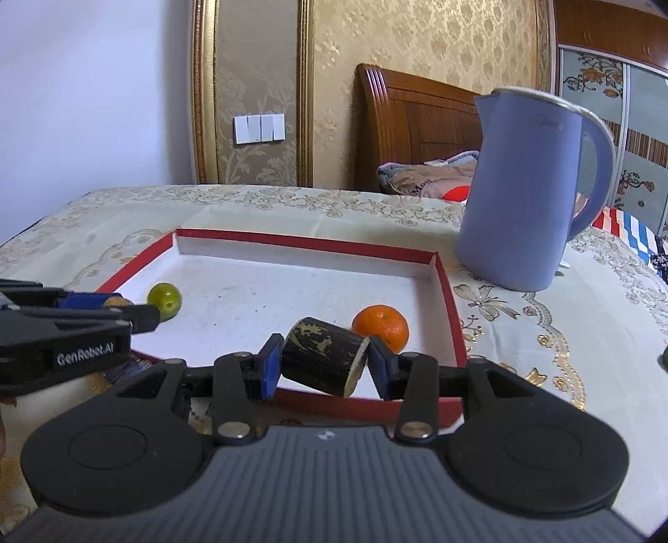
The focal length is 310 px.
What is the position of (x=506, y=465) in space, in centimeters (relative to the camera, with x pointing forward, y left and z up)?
(4.1, -3.3, -3.7)

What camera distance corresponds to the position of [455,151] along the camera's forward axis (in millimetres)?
1414

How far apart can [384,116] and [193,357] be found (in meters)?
1.147

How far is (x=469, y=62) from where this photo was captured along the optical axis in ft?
4.532

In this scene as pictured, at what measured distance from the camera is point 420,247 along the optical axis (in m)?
0.409

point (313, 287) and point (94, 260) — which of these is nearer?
point (313, 287)

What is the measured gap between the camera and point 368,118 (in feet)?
3.745

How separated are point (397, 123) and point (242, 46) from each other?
2.230 feet

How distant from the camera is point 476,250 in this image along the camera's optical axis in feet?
1.151

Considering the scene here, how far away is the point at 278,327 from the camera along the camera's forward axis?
10.52 inches

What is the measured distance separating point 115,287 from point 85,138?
31.50 inches

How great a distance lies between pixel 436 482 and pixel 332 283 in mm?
284

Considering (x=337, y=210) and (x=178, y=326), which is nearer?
(x=178, y=326)

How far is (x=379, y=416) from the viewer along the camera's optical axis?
0.579 ft

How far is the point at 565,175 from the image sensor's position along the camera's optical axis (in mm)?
264

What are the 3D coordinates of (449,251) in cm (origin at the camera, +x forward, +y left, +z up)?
(40.4, -17.0, 1.8)

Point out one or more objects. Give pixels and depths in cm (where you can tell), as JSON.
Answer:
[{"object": "orange", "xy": [380, 327]}, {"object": "dark cane stub", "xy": [321, 359], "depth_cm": 12.2}]
